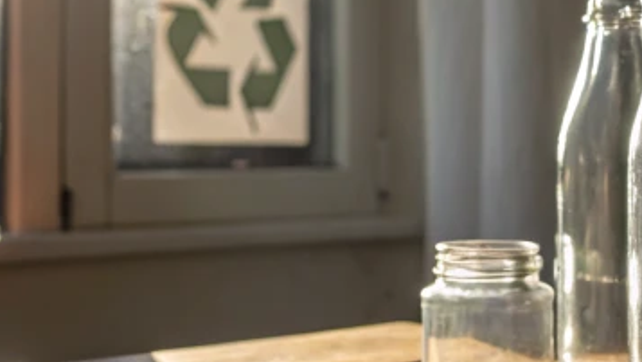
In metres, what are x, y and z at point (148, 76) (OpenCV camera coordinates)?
(-0.29, -0.18, 2.14)

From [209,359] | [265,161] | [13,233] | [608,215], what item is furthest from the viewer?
[265,161]

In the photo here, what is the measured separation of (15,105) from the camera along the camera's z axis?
6.43 feet

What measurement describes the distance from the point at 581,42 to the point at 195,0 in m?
0.68

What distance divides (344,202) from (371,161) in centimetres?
11

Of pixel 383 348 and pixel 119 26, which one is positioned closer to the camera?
pixel 383 348

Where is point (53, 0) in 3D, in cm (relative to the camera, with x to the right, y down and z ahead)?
(-42, -28, 197)

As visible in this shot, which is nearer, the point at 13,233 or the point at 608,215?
the point at 608,215

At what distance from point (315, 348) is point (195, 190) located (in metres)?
0.98

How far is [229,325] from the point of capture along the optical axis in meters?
2.12

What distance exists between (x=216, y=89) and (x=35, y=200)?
404 millimetres

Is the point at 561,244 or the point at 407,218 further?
the point at 407,218

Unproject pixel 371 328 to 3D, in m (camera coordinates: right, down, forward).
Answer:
(0.06, 0.16, 1.35)

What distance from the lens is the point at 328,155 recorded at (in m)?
2.40

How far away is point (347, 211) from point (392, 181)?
0.13 m

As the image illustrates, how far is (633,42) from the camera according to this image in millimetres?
936

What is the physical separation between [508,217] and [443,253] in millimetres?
1094

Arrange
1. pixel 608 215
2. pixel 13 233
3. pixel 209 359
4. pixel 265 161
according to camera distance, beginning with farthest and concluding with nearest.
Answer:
1. pixel 265 161
2. pixel 13 233
3. pixel 209 359
4. pixel 608 215

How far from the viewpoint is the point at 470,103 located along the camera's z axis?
2.09 m

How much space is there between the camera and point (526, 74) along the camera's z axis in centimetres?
202

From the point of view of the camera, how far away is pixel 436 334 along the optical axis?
939 mm

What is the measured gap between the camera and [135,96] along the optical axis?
213 centimetres

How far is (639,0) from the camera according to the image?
36.0 inches
